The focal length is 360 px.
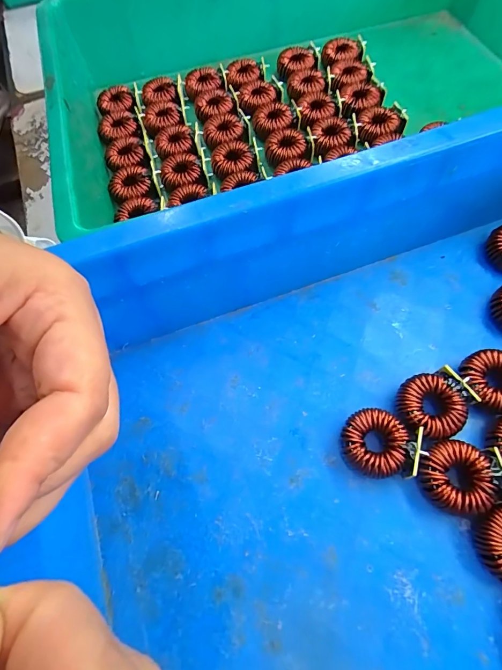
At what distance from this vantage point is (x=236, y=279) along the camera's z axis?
21.6cm

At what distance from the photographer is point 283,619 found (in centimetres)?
17.7

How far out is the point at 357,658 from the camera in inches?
6.65

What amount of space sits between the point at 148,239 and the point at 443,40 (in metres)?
0.417

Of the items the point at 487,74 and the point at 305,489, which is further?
the point at 487,74

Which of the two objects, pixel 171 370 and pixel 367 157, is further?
pixel 171 370

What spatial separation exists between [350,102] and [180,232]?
0.816ft

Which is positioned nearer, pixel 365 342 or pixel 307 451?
pixel 307 451

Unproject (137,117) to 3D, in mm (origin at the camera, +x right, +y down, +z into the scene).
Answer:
(-103, -197, 325)

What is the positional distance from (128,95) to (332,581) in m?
0.412

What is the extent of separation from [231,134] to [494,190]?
0.677ft

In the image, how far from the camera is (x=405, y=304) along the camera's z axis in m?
0.249

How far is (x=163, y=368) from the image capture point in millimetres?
236

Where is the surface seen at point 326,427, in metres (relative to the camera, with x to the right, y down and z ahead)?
(0.045, 0.056, 0.216)

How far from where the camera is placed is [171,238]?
0.564 feet

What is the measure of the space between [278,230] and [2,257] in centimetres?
12.6

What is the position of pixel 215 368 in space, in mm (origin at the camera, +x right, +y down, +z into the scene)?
(-23, 22, 235)

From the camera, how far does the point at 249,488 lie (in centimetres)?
20.3

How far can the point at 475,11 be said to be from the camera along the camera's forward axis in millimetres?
371

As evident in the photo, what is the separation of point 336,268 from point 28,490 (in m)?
0.211

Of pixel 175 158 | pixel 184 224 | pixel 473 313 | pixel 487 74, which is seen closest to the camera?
pixel 184 224

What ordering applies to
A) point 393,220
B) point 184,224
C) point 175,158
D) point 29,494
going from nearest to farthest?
1. point 29,494
2. point 184,224
3. point 393,220
4. point 175,158

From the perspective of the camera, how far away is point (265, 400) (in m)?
0.224
